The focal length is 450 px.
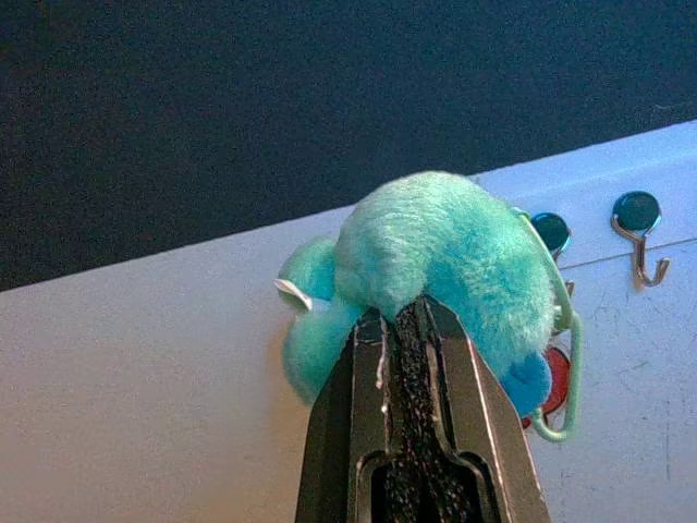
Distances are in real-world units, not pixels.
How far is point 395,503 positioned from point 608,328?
19.4 centimetres

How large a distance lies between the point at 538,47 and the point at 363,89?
8.7 centimetres

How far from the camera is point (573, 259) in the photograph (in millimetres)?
214

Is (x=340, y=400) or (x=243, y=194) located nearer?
(x=340, y=400)

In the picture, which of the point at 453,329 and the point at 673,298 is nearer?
the point at 453,329

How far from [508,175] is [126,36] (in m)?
0.21

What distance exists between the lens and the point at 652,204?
20.8cm

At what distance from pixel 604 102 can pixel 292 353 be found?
194mm

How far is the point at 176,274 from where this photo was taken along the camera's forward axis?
238 mm

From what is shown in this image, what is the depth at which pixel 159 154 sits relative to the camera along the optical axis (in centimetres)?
23.8

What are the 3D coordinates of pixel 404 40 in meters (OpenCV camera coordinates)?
(0.028, -0.110, 0.223)

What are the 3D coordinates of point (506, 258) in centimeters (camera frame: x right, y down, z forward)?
(4.0, -0.1, 11.4)

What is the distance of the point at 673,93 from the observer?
0.21 metres

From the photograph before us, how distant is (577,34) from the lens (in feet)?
0.70

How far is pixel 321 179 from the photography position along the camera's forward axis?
23.1 centimetres

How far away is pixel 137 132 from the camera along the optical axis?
9.42 inches

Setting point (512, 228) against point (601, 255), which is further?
point (601, 255)

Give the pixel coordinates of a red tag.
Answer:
[555, 379]
